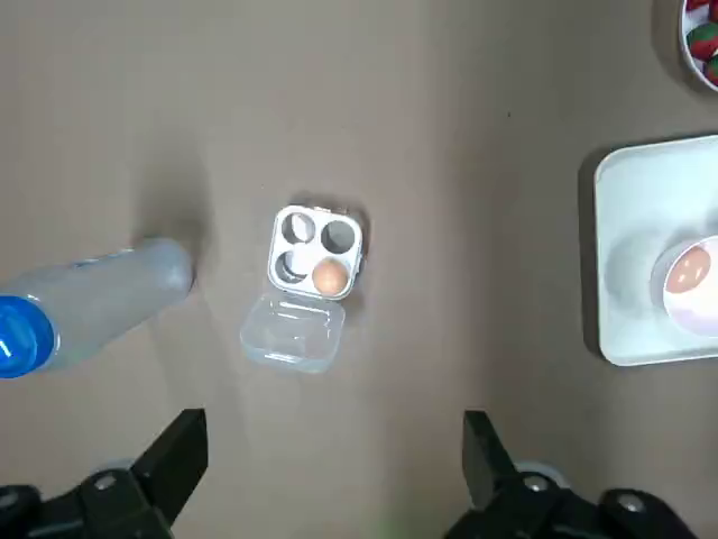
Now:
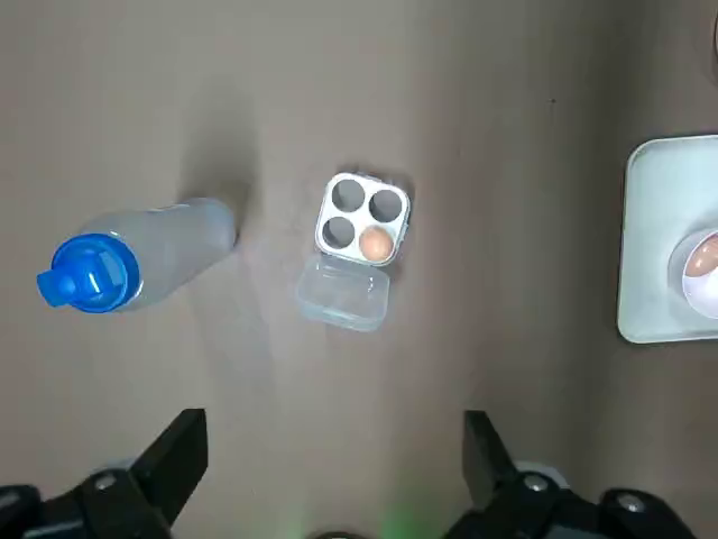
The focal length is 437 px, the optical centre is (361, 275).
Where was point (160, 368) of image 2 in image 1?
[130, 410]
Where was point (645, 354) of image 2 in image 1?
[633, 377]
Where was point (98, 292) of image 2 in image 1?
[8, 356]
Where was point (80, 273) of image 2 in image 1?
out of view
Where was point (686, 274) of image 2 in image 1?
[667, 291]
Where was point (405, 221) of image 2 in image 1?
[359, 252]
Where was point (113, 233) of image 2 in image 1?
[26, 294]
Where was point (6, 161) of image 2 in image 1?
out of view
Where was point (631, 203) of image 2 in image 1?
[603, 218]
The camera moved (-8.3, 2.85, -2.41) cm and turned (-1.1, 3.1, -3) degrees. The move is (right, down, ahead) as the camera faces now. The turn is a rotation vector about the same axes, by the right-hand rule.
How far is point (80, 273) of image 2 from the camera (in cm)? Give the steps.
Same point in image 1: out of view, so can't triangulate
Depth ≈ 32.8 cm
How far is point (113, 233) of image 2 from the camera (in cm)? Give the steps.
Same point in image 1: (26, 294)
Lens distortion: small
With the camera's turn undone = (26, 294) rotated by (1.1, -3.1, 3) degrees = (-13, 267)
Parallax in x = -13 − 113 = -126 px
Pixels from centre = -13 − 361 = -374 px
Depth = (focal length × move right − pixels from centre × move ahead) / parallax = (437 × (-8.3) − (-374) × (-2.41)) / (-126) = (-3627.1 − 901.34) / (-126) = -4528.44 / (-126) = 35.9 cm
